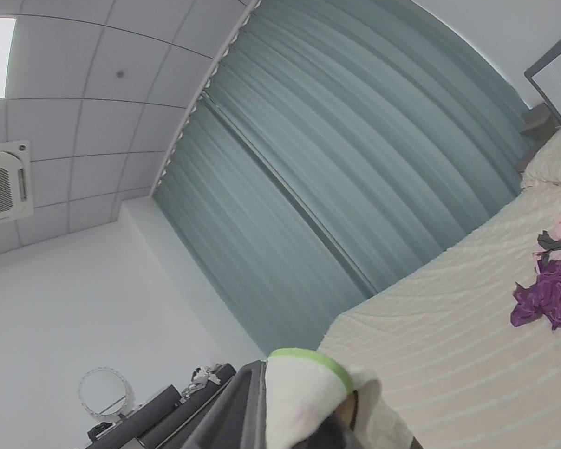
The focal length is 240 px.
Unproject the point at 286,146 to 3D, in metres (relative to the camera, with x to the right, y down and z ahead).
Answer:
(0.056, -0.644, 1.950)

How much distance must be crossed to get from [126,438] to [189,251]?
2.13 metres

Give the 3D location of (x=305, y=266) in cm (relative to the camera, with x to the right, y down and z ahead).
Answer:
(22.0, 36.9, 208.6)

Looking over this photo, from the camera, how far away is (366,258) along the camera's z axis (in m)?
1.80

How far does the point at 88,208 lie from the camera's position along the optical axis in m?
2.38

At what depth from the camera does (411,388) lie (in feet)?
1.88

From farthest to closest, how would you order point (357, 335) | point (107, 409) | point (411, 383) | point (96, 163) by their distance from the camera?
point (96, 163)
point (107, 409)
point (357, 335)
point (411, 383)

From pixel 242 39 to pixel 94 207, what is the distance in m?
2.50

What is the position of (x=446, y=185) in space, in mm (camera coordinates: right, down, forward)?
(1099, -271, 1421)

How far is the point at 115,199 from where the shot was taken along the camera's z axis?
103.99 inches

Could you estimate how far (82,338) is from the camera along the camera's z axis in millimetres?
1795

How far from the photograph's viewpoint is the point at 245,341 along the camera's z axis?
257.9cm

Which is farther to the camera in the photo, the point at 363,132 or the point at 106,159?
the point at 106,159

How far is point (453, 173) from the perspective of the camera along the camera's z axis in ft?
4.54

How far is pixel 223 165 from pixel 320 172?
1.02 m

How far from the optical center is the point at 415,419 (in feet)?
1.49

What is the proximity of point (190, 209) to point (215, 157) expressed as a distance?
73.4cm

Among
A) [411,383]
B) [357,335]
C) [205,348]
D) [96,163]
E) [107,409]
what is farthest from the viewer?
[205,348]

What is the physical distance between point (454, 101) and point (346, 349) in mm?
1652

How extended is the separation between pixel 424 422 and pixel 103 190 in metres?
3.24

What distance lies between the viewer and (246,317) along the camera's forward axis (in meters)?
2.60

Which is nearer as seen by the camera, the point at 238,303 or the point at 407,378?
the point at 407,378

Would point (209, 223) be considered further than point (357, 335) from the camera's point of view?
Yes
